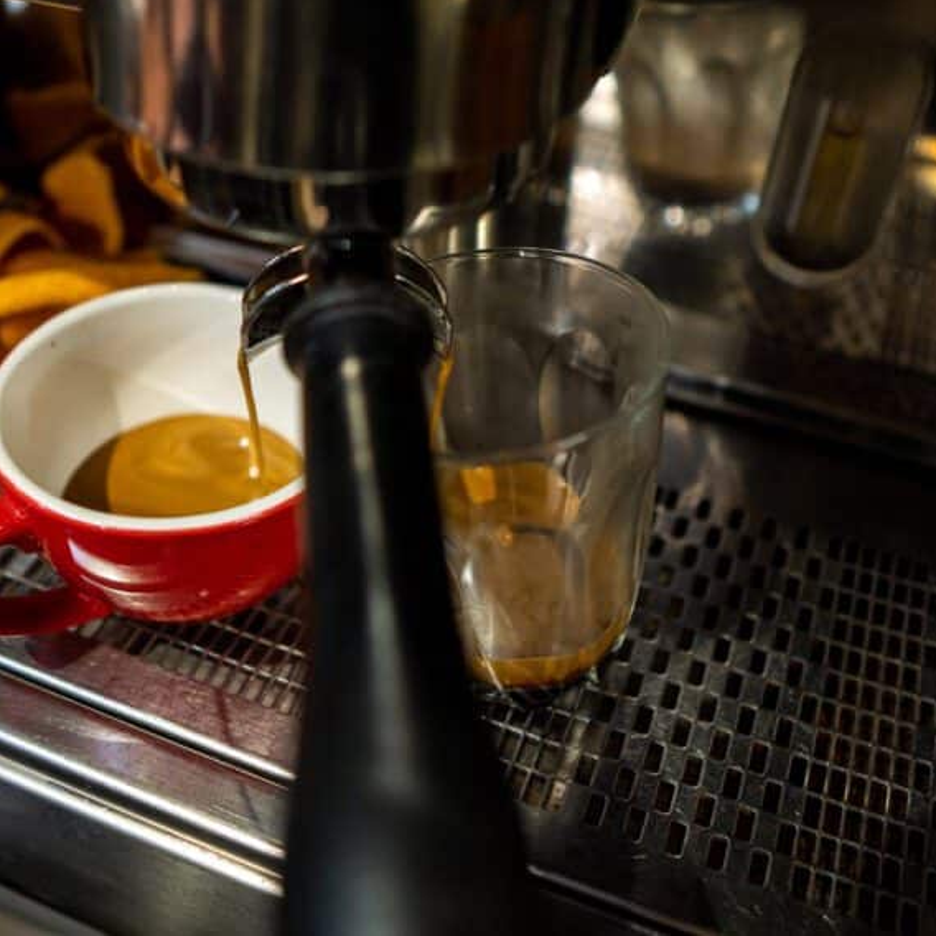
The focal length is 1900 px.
Give the true size of the brown coffee liquid @ [182, 467] along its longest axis. Answer in inches.
Answer:
2.2
Please estimate how far the brown coffee liquid @ [182, 467] lies from the red ceramic cup @ [78, 419]. Answer in inches.
Answer:
1.1
The brown coffee liquid @ [182, 467] is how far from the camera in inches?
Answer:
18.0
